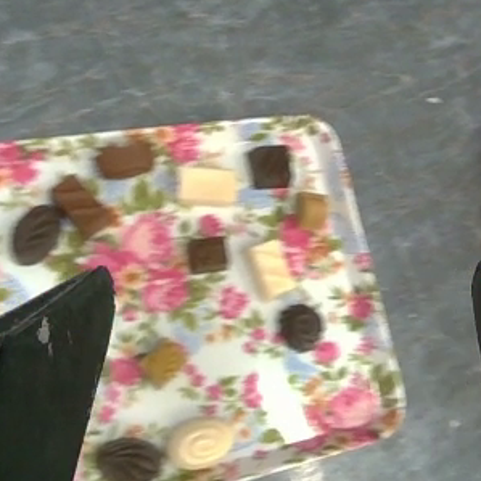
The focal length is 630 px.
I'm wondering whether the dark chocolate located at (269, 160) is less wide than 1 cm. no
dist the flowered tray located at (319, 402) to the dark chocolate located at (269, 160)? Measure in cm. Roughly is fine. 15
